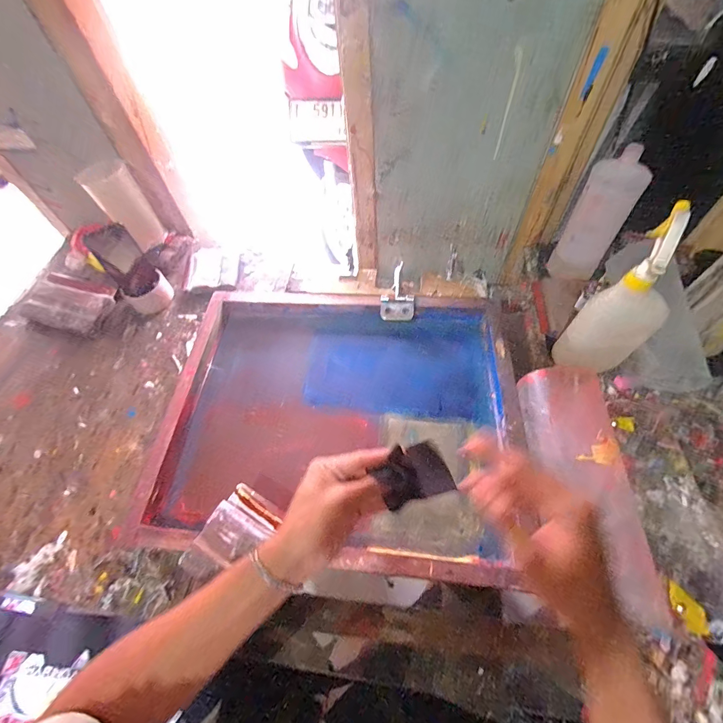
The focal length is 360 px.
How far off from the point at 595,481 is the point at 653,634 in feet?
0.570

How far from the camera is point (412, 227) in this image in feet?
2.544

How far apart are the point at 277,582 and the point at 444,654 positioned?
0.329 meters

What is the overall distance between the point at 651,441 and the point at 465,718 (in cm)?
45.0

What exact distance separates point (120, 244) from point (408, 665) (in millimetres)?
869

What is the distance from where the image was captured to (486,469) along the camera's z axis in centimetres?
52.5

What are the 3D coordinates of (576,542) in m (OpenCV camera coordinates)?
(0.149, 0.125, 0.248)

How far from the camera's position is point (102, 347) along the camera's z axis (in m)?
0.714

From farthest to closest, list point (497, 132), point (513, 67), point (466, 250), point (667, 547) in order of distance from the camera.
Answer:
point (466, 250), point (497, 132), point (513, 67), point (667, 547)

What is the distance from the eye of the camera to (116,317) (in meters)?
0.749

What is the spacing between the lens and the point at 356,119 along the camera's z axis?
60.9 cm

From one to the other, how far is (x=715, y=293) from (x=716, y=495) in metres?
0.293

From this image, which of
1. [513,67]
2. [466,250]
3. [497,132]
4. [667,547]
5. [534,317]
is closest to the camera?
[667,547]

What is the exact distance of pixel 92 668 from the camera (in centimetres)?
29.8

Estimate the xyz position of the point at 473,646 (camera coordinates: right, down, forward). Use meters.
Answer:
(0.151, 0.384, 0.481)

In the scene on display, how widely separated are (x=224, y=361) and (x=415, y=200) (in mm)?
491

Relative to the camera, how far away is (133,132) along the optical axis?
67.6cm

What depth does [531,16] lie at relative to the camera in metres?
0.474

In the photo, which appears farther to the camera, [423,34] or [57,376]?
[57,376]

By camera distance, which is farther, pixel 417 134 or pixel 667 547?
pixel 417 134

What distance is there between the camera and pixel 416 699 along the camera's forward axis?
0.455 meters

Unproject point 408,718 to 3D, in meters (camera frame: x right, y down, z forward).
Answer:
(0.059, 0.443, 0.443)

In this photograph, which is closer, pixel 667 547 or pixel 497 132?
pixel 667 547
